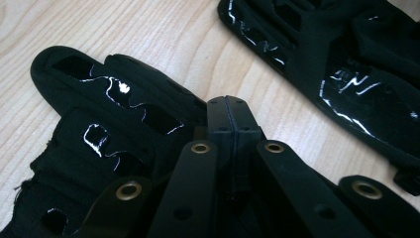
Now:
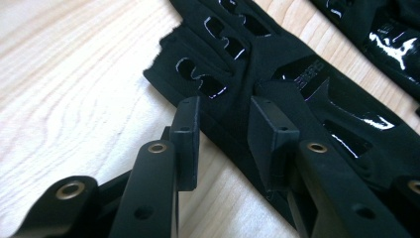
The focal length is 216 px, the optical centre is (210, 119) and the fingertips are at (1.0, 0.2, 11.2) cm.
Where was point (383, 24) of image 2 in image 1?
[339, 69]
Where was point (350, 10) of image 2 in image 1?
[294, 56]
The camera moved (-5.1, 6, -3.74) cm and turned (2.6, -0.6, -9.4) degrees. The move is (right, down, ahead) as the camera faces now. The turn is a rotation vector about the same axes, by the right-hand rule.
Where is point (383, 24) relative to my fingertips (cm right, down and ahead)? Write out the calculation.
Same point in image 1: (339, 69)
Lens distortion: small
Without the rotation = (339, 69) rotated by (-2.6, 0.6, 9.4) degrees = (347, 101)
Disparity in y = 101 − 24 = 77 px
Pixels from centre = 101 − 119 = -18 px
Depth = (focal length × move down − pixels from centre × move ahead) / disparity = (216 × 6 − (-18) × (-3.74)) / 77 = (1296 − 67.32) / 77 = 1228.68 / 77 = 16.0 cm
Right of the camera ≈ 13.0 cm
Down from the camera ≈ -7.1 cm
Offset = (right, down, depth) − fingertips = (13.0, -7.1, 16.0) − (1.0, 0.2, 11.2) = (12.0, -7.3, 4.8) cm
Between the fingers? no
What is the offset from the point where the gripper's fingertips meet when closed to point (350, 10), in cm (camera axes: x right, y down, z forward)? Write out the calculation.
Same point in image 1: (294, 56)
Lens distortion: small
Without the rotation = (294, 56) rotated by (-2.6, 0.6, 9.4) degrees = (304, 81)
Disparity in y = 81 − 10 = 71 px
Pixels from centre = 81 − 119 = -38 px
Depth = (focal length × move down − pixels from centre × move ahead) / disparity = (216 × 6 − (-38) × (-3.74)) / 71 = (1296 − 142.12) / 71 = 1153.88 / 71 = 16.3 cm
Right of the camera ≈ 10.7 cm
Down from the camera ≈ -8.3 cm
Offset = (right, down, depth) − fingertips = (10.7, -8.3, 16.3) − (1.0, 0.2, 11.2) = (9.7, -8.5, 5.1) cm
Between the fingers? no
